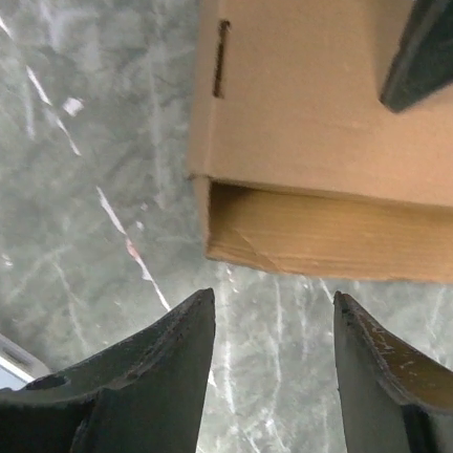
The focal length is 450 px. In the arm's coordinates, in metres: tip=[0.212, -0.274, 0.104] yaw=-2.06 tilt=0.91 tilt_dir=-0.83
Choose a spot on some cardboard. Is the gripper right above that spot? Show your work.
Cardboard: at (350, 191)
Where the gripper would land: (211, 272)
Gap right in the picture ≈ 0.049 m
Gap up in the picture ≈ 0.040 m
Picture right, in the arm's axes = (cos(yaw), sin(yaw)) = (cos(-2.06), sin(-2.06)) = (-0.470, -0.883)
Picture up, in the arm's axes = (-sin(yaw), cos(yaw)) = (0.883, -0.470)
Move = gap right × picture right + gap up × picture up = 0.049 × (-0.470, -0.883) + 0.040 × (0.883, -0.470) = (0.012, -0.062) m
New position = tip + move = (0.212, -0.274) + (0.012, -0.062) = (0.224, -0.336) m
Length of the move = √(0.012² + (-0.062)²) = 0.063 m
Lined up (within 0.02 m)? 0.063 ≥ 0.02, so no
